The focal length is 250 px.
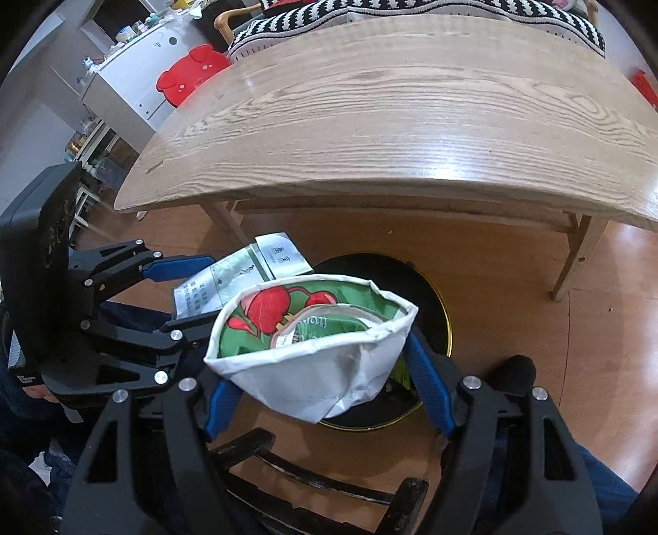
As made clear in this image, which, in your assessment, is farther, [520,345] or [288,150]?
[520,345]

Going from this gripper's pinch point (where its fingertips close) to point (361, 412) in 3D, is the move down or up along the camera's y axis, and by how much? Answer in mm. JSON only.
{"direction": "down", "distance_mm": 148}

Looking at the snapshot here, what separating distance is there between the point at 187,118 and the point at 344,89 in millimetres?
388

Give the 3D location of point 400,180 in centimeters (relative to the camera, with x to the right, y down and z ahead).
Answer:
(4.6, -5.9, 15.4)

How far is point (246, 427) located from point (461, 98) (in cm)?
78.4

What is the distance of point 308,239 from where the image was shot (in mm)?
715

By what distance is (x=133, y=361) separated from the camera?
0.103 m

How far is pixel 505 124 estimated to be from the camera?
13.9 cm

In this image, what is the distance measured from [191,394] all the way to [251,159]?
0.217 m

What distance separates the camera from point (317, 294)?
133 millimetres

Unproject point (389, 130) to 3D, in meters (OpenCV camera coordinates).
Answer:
(0.047, -0.110, 0.174)

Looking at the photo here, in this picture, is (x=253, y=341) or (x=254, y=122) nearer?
(x=253, y=341)

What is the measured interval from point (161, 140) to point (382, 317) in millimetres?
596

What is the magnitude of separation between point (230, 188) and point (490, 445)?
252mm

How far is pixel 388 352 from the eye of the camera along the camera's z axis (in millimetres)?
90

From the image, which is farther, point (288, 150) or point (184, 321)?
point (288, 150)

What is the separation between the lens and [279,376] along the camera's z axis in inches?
3.18

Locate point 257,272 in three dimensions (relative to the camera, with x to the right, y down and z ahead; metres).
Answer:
(-0.053, 0.002, 0.177)

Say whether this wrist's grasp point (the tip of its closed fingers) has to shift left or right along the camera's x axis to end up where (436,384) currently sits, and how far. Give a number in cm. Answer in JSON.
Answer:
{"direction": "right", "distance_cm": 3.6}

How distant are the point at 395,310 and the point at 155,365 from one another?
13.1cm

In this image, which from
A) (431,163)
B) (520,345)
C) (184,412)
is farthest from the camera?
(520,345)

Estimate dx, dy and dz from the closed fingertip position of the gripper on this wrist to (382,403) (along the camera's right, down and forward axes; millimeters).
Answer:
(66, 135, 158)

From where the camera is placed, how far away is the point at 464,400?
0.069 metres

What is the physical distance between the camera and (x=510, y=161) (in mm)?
128

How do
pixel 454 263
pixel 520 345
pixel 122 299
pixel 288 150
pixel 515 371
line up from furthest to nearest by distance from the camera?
pixel 122 299
pixel 454 263
pixel 520 345
pixel 515 371
pixel 288 150

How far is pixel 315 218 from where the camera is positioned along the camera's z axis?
735mm

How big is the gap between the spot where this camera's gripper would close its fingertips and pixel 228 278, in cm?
9.3
